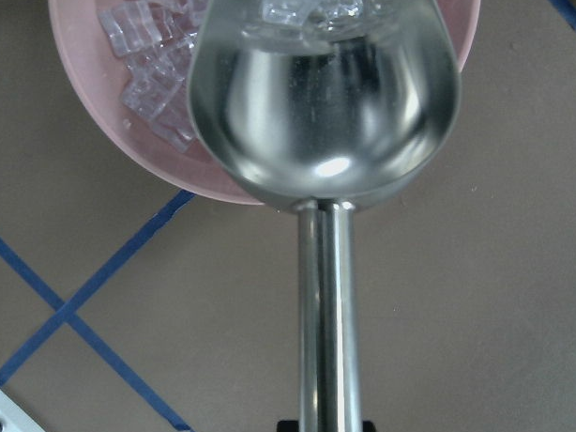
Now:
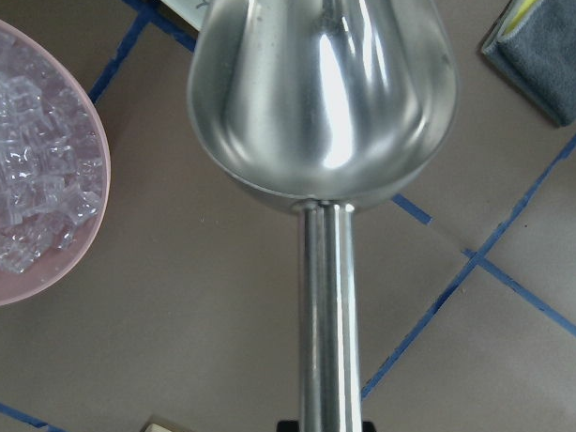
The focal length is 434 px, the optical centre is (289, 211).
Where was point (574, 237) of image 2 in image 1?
out of view
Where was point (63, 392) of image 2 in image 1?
[226, 387]
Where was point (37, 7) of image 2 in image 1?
out of view
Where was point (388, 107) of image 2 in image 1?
moved
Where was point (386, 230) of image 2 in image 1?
out of view
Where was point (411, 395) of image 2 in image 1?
out of view
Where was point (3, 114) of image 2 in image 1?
out of view
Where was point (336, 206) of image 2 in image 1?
moved
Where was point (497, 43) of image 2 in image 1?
out of view
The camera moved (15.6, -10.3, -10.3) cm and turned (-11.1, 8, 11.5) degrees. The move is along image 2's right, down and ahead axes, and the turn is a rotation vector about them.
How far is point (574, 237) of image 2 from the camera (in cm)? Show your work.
In image 1: out of view, so can't triangulate
Depth by eye ≈ 47.1 cm
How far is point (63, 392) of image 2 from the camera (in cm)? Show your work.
In image 1: (226, 387)
Lens distortion: small
With the camera's turn undone = (226, 387) rotated by (11.1, -8, -11.5) degrees = (196, 313)
Disparity in x = 196 - 63 = 133 px
Pixels from centre = 196 - 289 = -93 px
Depth = (focal length * move right - pixels from centre * move ahead) / disparity = (434 * 15.6 - (-93) * (-10.3)) / 133 = (6770.4 - 957.9) / 133 = 5812.5 / 133 = 43.7 cm
